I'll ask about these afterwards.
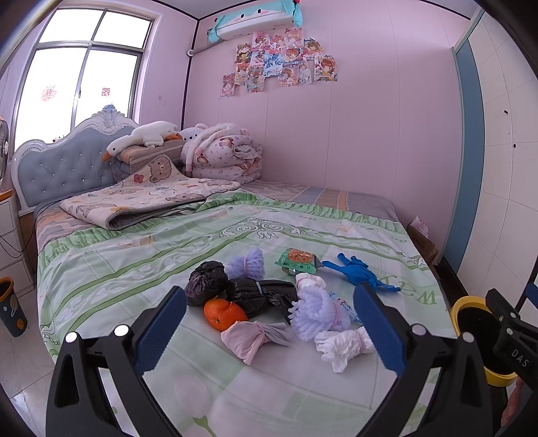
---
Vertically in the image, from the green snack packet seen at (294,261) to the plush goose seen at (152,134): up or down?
up

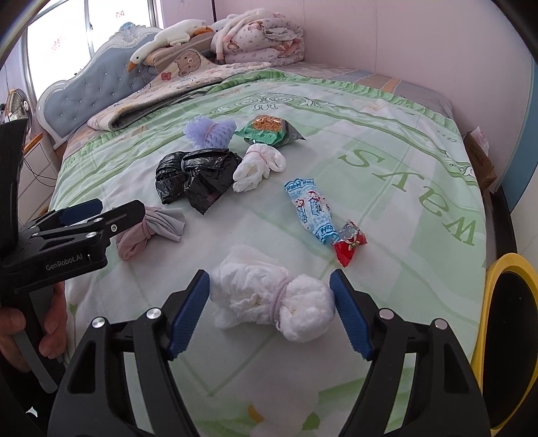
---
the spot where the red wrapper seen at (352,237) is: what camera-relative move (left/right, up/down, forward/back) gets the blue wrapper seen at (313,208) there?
right by 2.3 centimetres, then down by 2.3 centimetres, then back by 3.5 centimetres

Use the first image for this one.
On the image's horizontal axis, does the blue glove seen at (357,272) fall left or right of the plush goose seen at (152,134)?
right

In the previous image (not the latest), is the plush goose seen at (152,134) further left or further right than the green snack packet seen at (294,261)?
left

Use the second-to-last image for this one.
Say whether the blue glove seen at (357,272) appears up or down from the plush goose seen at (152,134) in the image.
down

